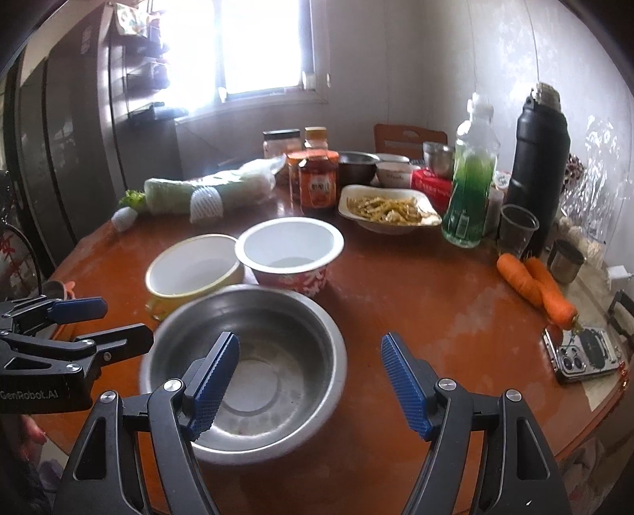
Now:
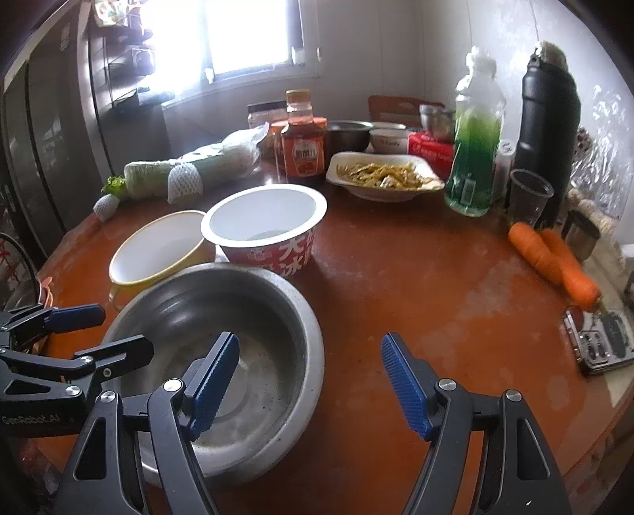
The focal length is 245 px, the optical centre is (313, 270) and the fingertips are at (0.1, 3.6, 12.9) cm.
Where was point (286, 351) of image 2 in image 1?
[311, 357]
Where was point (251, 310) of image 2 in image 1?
[281, 324]
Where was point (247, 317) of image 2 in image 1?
[277, 330]
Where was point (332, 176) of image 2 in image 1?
[343, 210]
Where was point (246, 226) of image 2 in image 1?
[273, 253]
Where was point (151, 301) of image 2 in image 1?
[191, 314]
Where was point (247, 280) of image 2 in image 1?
[280, 299]
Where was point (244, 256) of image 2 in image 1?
[275, 279]
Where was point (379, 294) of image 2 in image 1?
[384, 313]
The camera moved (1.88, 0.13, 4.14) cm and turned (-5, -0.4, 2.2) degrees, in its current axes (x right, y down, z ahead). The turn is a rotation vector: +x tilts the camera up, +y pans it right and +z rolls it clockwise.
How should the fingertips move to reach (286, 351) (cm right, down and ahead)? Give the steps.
Same point in image 1: (311, 357)
Lens distortion: small
Corrected for the turn = (311, 357) rotated by (5, 0.4, -2.2) degrees = (316, 334)
Shift in x = 316 - 286 = 30 px
Pixels from centre = 316 - 313 = 3 px
Depth = (focal length × move right - pixels from centre × move ahead) / shift = (245 × 1.88 - 3 × 4.14) / 30 = (460.6 - 12.42) / 30 = 448.18 / 30 = 14.9 cm
Right of the camera = (x - centre x) × depth / focal length = (286 - 313) × 14.9 / 245 = -1.6 cm
Down from the camera = (y - centre y) × depth / focal length = (351 - 270) × 14.9 / 245 = 4.9 cm
From the fingertips = (right, down, depth) - fingertips = (-1.6, 4.9, 14.9) - (0.1, 3.6, 12.9) = (-1.7, 1.3, 2.0) cm
Between the fingers? no
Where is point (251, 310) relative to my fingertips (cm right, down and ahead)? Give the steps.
Same point in image 1: (281, 324)
Lens distortion: small
Corrected for the turn = (281, 324) rotated by (5, 0.4, -2.2) degrees = (285, 303)
Shift in x = 285 - 251 = 34 px
Pixels from centre = 285 - 313 = -28 px
Depth = (focal length × move right - pixels from centre × move ahead) / shift = (245 × 1.88 - (-28) × 4.14) / 34 = (460.6 - (-115.92)) / 34 = 576.52 / 34 = 17.0 cm
Right of the camera ≈ -4.5 cm
Down from the camera ≈ 2.9 cm
From the fingertips = (right, down, depth) - fingertips = (-4.5, 2.9, 17.0) - (0.1, 3.6, 12.9) = (-4.6, -0.7, 4.1) cm
Between the fingers? no
